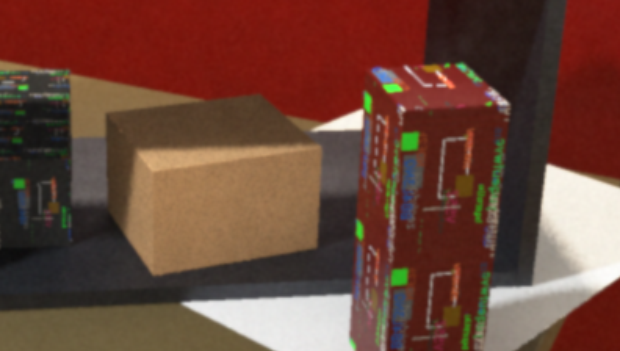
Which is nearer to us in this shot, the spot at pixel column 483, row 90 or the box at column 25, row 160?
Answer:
Comparing how far the spot at pixel column 483, row 90 and the box at column 25, row 160 are from the camera, the nearer is the spot at pixel column 483, row 90.
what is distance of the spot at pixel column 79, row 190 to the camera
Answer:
From the viewpoint of this photo, the spot at pixel column 79, row 190 is 42 inches away.
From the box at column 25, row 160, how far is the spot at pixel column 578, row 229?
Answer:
The spot at pixel column 578, row 229 lies at a distance from the box at column 25, row 160 of about 18 inches.
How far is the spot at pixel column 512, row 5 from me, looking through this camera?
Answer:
The depth of the spot at pixel column 512, row 5 is 38 inches.
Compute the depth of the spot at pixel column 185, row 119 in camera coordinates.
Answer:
The range from the camera to the spot at pixel column 185, row 119 is 39 inches.
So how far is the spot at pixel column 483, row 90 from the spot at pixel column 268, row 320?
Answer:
Measured in 3D, the distance from the spot at pixel column 483, row 90 to the spot at pixel column 268, row 320 is 10 inches.
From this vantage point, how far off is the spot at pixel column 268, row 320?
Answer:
The z-distance from the camera to the spot at pixel column 268, row 320 is 36 inches.
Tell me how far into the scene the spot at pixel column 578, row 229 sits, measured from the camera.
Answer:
The camera sees the spot at pixel column 578, row 229 at a depth of 42 inches.
